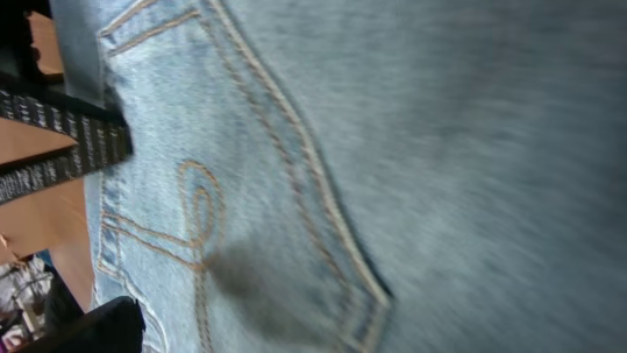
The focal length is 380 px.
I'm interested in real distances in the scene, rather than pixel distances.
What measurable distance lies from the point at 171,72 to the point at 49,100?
0.129 feet

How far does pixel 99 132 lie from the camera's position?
0.12 metres

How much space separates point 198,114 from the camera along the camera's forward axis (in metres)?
0.09

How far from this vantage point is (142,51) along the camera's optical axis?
0.343 ft

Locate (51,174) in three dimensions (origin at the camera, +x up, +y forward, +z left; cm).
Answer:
(0.1, 11.6, 8.0)

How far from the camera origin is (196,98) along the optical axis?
0.306 ft

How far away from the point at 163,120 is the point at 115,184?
51mm

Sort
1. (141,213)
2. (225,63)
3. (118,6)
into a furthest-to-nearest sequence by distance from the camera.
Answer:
1. (141,213)
2. (118,6)
3. (225,63)

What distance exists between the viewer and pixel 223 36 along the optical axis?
0.08m

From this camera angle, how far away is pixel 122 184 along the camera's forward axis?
136mm

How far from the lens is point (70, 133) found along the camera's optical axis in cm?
11.2

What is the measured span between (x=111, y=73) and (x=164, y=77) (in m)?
0.03

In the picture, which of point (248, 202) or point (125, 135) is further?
point (125, 135)

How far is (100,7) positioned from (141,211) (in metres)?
0.07

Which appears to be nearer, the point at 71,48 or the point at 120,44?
the point at 120,44

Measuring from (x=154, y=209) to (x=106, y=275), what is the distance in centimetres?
7.3

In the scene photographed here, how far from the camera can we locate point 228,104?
0.281ft

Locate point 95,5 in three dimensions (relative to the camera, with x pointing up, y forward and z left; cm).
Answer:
(5.1, 11.4, 6.5)

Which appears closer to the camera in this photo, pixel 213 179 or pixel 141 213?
pixel 213 179

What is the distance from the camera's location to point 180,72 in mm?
95

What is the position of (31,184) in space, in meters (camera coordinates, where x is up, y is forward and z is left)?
(-0.003, 0.114, 0.085)

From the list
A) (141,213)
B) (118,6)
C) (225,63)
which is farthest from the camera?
(141,213)

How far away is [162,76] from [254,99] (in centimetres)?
3.6
